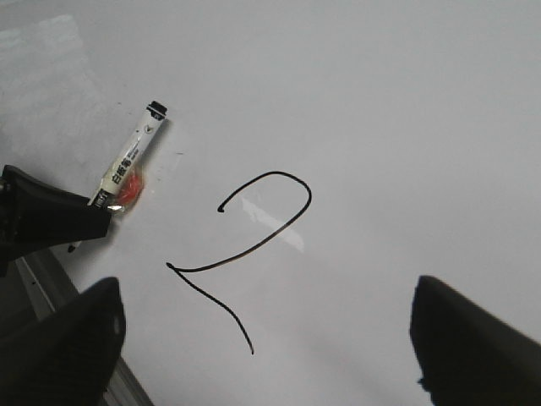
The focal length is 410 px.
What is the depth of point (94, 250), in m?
0.35
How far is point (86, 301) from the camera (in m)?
0.10
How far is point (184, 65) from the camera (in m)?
0.36
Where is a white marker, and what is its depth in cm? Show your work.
Location: (153, 117)
Endpoints: (97, 207), (160, 105)
Size in the image = sqrt((160 - 97)**2 + (207 - 105)**2) = 120 px
True size ~ 9.2 cm
Depth = focal length * true size / size in the image = 410 * 9.2 / 120 = 31.4 cm
